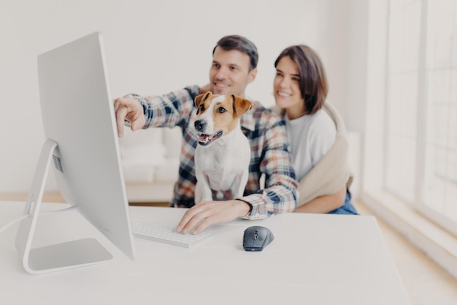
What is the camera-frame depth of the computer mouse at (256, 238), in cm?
116.5
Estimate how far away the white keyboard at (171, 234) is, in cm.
125.4
